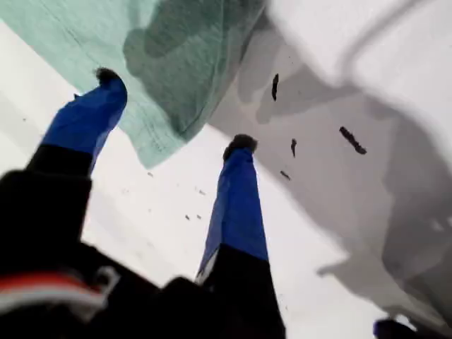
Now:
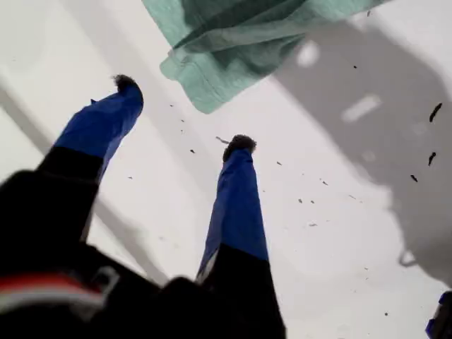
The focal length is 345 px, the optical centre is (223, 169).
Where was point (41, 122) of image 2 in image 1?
out of view
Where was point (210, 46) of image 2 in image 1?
moved
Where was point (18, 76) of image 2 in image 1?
out of view
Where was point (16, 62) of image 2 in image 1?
out of view
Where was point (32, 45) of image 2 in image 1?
out of view
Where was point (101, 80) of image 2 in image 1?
out of view
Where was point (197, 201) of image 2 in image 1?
[95, 229]
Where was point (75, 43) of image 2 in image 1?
out of view
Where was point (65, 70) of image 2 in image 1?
out of view
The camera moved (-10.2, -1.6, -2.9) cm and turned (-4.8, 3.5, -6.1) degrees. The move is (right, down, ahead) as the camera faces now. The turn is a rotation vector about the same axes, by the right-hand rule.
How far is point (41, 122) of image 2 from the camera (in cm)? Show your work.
Match in image 1: out of view, so can't triangulate
Estimated depth ≈ 32.5 cm
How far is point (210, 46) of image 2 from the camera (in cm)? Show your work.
Match in image 1: it moved, so can't triangulate
Estimated depth ≈ 21.3 cm
